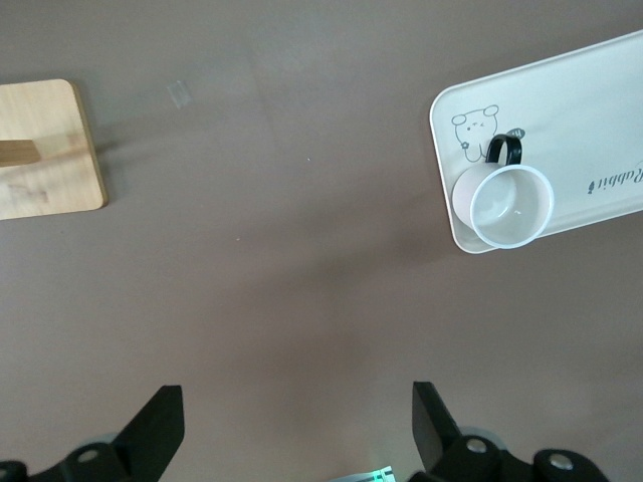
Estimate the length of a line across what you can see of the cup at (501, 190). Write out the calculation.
Real size ≈ 10.8 cm
Opposite edges: (475, 166), (543, 229)
Size in pixels = sqrt((543 - 475)^2 + (229 - 166)^2) = 93 px
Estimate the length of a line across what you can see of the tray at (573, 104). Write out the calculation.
Real size ≈ 22.2 cm
Opposite edges: (529, 64), (573, 228)
Size in pixels = sqrt((573 - 529)^2 + (228 - 64)^2) = 170 px
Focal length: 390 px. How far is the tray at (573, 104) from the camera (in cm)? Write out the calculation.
Depth = focal length * real size / size in pixels = 390 * 22.2 / 170 = 50.9 cm
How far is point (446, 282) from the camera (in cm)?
54.5
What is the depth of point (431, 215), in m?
0.519
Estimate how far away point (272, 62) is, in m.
0.465
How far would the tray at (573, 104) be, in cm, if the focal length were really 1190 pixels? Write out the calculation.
Depth = focal length * real size / size in pixels = 1190 * 22.2 / 170 = 155.4 cm
